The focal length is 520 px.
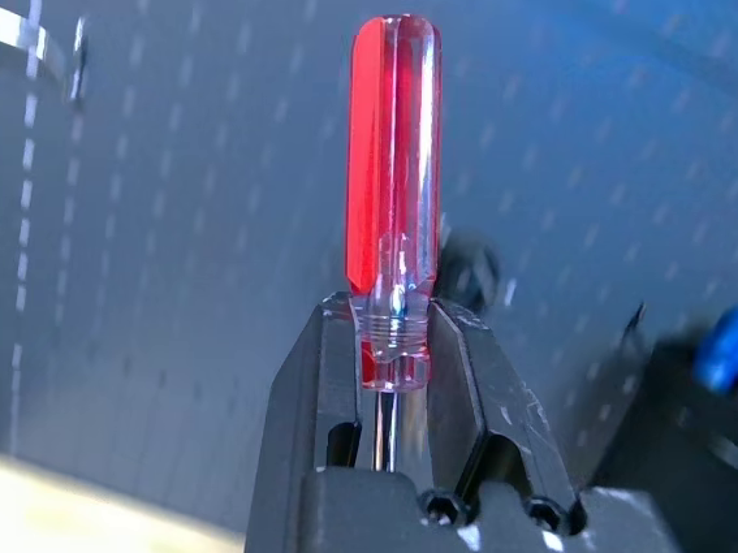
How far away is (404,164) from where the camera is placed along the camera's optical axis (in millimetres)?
120

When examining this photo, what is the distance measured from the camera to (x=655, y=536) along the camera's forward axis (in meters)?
0.06

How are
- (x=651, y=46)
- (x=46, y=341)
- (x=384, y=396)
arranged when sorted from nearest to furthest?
(x=384, y=396)
(x=651, y=46)
(x=46, y=341)

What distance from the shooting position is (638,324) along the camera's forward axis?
0.935 ft

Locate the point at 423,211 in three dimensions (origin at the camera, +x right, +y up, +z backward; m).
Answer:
(0.013, 0.015, -0.121)

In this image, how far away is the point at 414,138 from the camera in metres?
0.12

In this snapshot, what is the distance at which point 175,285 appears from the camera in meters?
0.30

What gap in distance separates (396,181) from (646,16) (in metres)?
0.17

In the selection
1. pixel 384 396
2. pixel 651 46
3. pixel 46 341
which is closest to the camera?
pixel 384 396

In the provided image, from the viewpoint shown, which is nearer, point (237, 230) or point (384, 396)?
point (384, 396)

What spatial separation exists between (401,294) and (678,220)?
20.4 cm

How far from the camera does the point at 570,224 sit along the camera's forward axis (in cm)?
26.2

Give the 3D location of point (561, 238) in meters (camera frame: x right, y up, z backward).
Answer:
(0.099, 0.019, -0.266)

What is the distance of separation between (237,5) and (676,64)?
7.66 inches

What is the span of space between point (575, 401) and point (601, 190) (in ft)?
0.44

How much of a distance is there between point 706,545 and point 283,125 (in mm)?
264

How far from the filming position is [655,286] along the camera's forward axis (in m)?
0.27

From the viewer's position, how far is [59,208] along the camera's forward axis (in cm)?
28.1

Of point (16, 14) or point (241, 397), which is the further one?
point (241, 397)

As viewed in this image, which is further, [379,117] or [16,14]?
[16,14]

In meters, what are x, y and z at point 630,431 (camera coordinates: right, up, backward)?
(0.128, -0.076, -0.251)

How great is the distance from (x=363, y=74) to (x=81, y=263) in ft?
0.80

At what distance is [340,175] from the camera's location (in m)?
0.26
